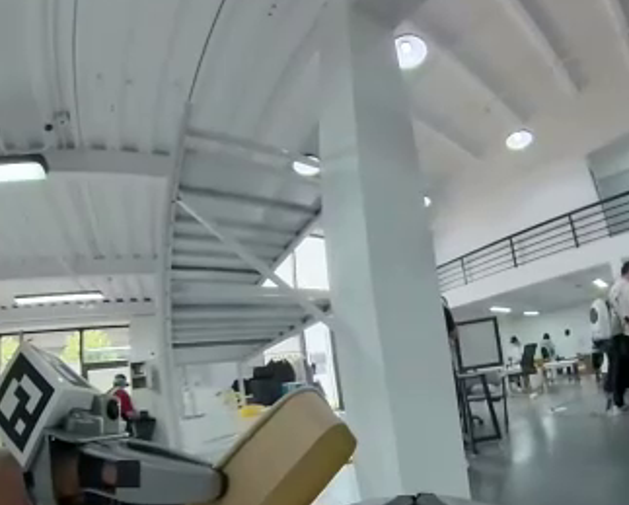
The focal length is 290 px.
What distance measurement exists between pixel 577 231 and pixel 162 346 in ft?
22.921

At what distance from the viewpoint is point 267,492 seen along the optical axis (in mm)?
184

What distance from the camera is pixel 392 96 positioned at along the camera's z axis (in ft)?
3.526

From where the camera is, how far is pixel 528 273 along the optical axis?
5.238 meters

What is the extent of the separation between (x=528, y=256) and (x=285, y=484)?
23.268 ft

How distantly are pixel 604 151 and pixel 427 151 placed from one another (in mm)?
4012

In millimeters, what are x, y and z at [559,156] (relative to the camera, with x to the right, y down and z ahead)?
(5186, -2600, 5308)

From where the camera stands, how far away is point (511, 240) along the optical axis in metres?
5.750

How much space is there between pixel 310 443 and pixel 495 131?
7649mm

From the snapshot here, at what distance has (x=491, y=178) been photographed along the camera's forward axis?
265.09 inches

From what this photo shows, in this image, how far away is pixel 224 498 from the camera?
7.38 inches

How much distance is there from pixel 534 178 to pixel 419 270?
7.072m

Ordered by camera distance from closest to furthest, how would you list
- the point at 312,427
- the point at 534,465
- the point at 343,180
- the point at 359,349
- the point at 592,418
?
the point at 312,427
the point at 359,349
the point at 343,180
the point at 534,465
the point at 592,418

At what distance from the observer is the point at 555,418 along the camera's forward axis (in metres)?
2.180

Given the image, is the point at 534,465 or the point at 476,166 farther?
the point at 476,166

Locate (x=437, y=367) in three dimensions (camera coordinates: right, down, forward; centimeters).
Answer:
(32.0, 30.3, 70.2)

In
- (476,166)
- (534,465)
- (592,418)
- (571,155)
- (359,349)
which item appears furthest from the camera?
(476,166)

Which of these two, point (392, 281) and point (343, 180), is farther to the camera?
point (343, 180)

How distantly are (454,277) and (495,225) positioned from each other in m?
1.701

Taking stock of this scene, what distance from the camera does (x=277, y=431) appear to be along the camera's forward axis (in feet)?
0.703

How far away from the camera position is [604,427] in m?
1.443

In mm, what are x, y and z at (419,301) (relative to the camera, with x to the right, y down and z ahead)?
(280, 125, 764)

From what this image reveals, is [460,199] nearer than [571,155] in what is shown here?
No
